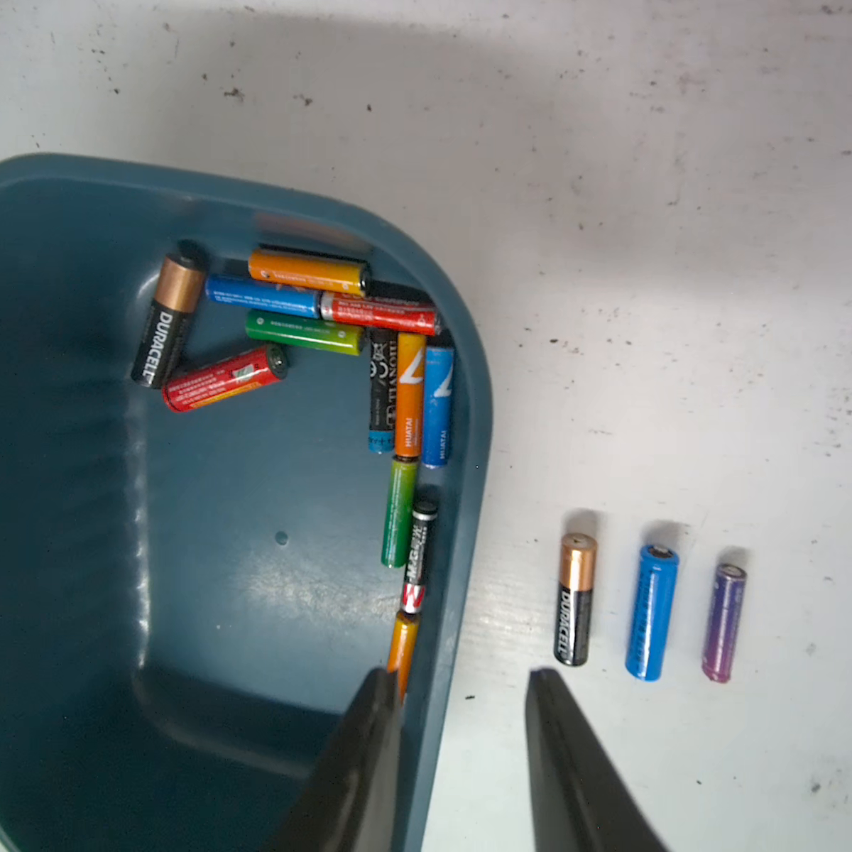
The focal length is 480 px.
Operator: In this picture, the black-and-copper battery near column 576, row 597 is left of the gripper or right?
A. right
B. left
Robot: A
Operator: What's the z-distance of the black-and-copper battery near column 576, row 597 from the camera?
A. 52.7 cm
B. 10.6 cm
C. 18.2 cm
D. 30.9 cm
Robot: C
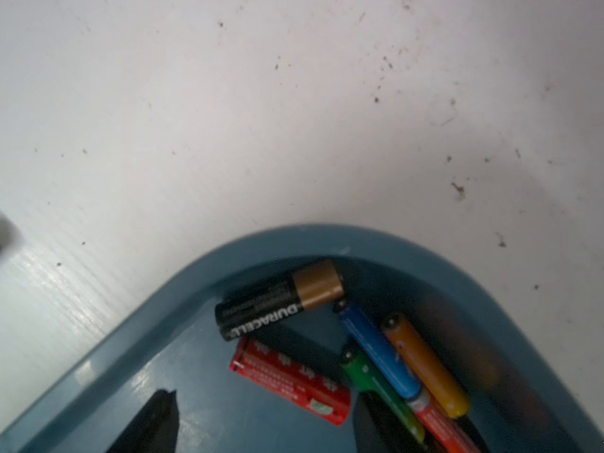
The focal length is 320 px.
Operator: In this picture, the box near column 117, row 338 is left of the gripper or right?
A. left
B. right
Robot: A
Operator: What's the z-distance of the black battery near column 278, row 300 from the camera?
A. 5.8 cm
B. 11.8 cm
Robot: B
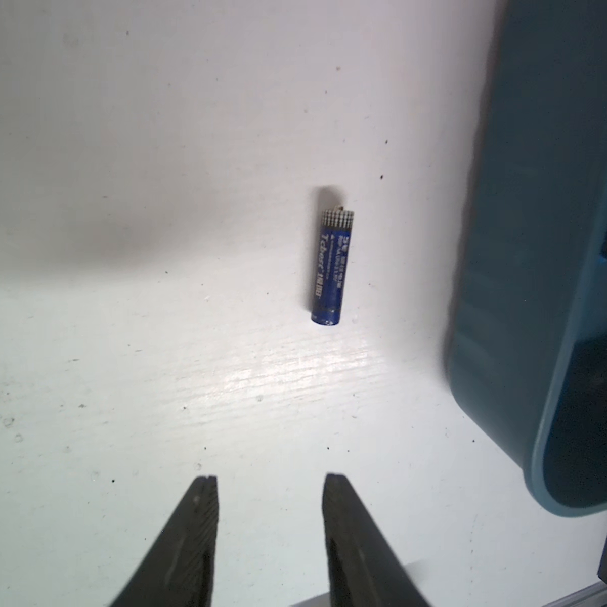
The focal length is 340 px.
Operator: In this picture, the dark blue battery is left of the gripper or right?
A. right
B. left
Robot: A
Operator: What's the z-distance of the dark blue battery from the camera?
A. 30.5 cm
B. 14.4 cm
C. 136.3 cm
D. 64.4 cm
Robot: B
